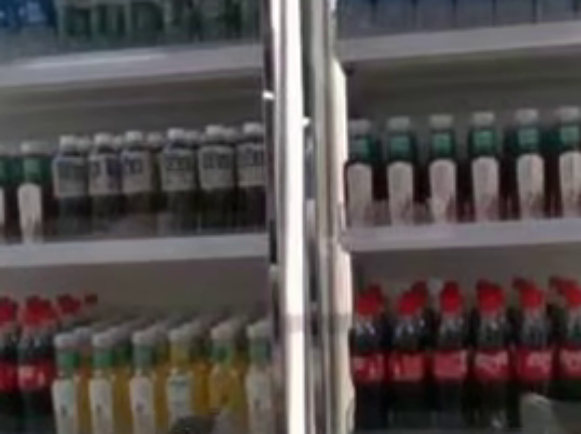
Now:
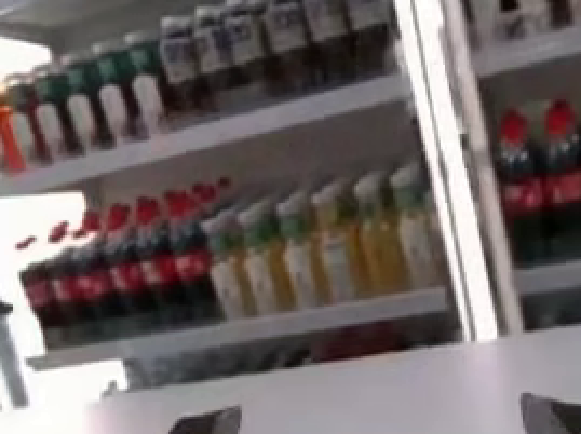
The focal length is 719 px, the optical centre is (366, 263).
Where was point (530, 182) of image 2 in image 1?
[374, 356]
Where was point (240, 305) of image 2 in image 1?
[76, 426]
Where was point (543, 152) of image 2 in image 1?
[391, 329]
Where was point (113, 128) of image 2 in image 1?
out of view
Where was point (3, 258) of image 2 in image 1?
out of view
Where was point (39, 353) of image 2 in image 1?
out of view
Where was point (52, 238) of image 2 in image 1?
out of view
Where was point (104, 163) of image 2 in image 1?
out of view
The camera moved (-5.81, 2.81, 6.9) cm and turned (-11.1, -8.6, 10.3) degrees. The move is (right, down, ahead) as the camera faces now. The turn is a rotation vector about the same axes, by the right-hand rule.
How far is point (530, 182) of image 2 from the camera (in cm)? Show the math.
Match in image 1: (374, 356)
Lens distortion: small
Without the rotation = (374, 356) rotated by (11.1, 8.6, -10.3) degrees = (486, 204)
Shift in x = 486 - 530 = -44 px
Pixels from centre = 486 - 366 = 120 px
Depth = (focal length * move right - pixels from centre * move ahead) / shift = (719 * (-5.81) - 120 * 6.9) / (-44) = (-4177.39 - 828) / (-44) = -5005.39 / (-44) = 113.8 cm
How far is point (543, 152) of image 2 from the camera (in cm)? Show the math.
Match in image 1: (391, 329)
Lens distortion: small
Without the rotation = (391, 329) rotated by (11.1, 8.6, -10.3) degrees = (499, 174)
Shift in x = 499 - 543 = -44 px
Pixels from centre = 499 - 366 = 133 px
Depth = (focal length * move right - pixels from centre * move ahead) / shift = (719 * (-5.81) - 133 * 6.9) / (-44) = (-4177.39 - 917.7) / (-44) = -5095.09 / (-44) = 115.8 cm
